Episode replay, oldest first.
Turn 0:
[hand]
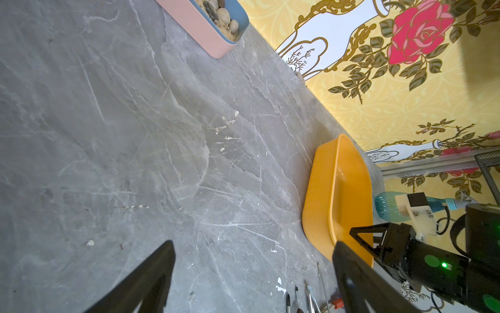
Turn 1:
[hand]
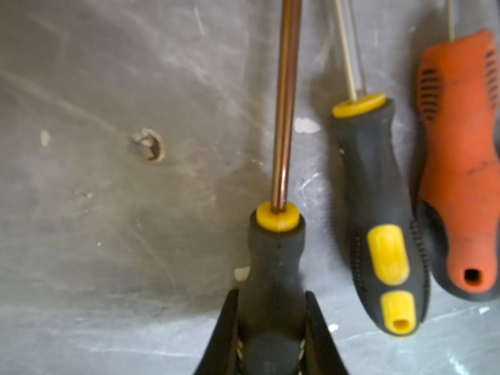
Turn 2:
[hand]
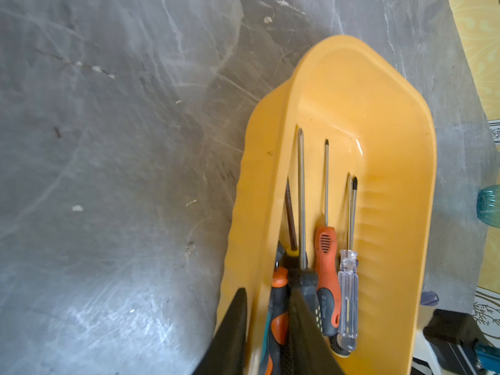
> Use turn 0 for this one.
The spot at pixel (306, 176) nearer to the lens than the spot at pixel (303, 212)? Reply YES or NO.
NO.
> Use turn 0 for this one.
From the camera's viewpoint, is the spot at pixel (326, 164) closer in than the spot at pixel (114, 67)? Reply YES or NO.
NO.
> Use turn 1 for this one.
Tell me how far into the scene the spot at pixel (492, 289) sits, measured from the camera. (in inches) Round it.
The distance from the camera to the spot at pixel (492, 289) comes out to 3 in.
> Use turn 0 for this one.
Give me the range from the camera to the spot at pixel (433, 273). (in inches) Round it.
Along the camera's viewing axis, the spot at pixel (433, 273) is 10 in out.
